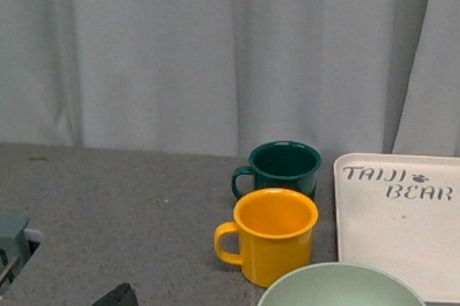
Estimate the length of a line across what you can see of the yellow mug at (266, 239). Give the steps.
Actual span: about 9.1 cm
Opposite edges: (243, 271), (301, 194)
Apparent span = sqrt((301 - 243)^2 + (271 - 194)^2) = 96 px
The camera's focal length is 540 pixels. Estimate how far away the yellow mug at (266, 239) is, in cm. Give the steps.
Depth = focal length * actual span / apparent span = 540 * 9.1 / 96 = 51.2 cm
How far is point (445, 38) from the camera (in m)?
0.62
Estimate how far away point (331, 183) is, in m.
0.68
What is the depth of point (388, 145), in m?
0.72
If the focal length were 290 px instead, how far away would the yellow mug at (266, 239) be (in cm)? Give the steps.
Depth = focal length * actual span / apparent span = 290 * 9.1 / 96 = 27.5 cm
